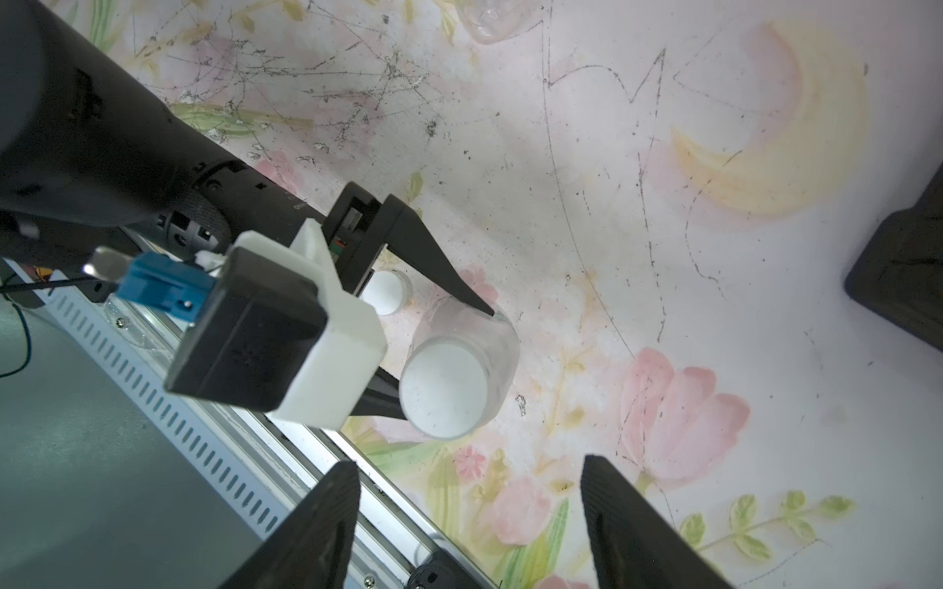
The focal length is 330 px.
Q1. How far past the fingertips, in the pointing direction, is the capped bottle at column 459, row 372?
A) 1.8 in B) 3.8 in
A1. A

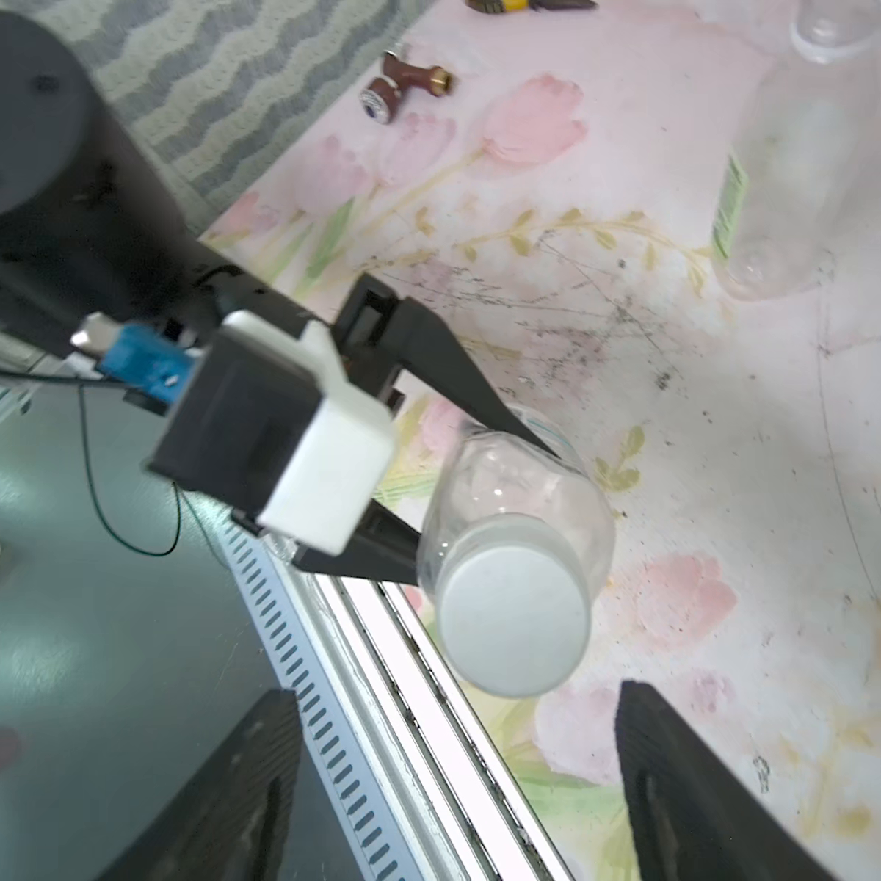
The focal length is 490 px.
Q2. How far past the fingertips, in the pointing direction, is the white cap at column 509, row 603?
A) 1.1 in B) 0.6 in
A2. A

